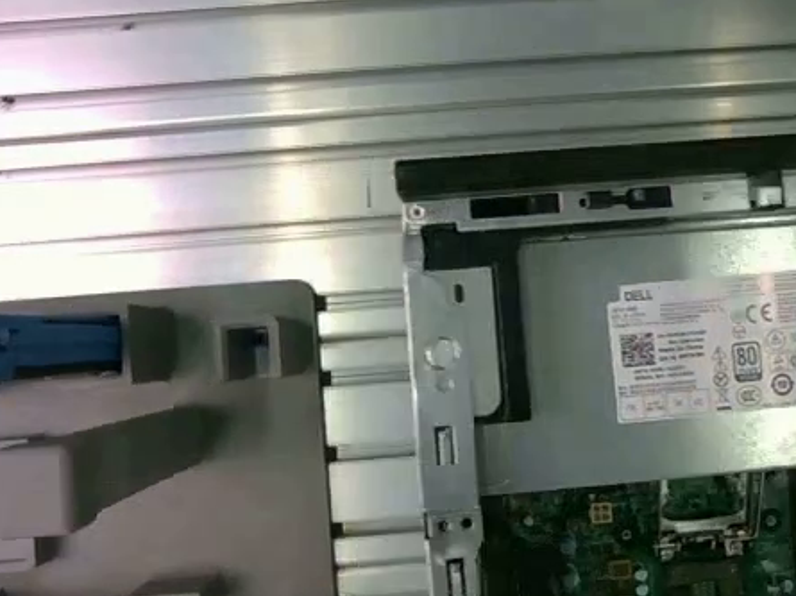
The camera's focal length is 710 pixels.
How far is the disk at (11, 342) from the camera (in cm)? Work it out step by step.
True size ~ 2.3 cm
Edges: (9, 316), (14, 380)
Size in pixels = sqrt((14 - 9)**2 + (380 - 316)**2) = 64 px
Distance = focal length * true size / size in pixels = 710 * 2.3 / 64 = 25.5 cm
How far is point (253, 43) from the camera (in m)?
0.383
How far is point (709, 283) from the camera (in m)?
0.221
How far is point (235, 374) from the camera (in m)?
0.340
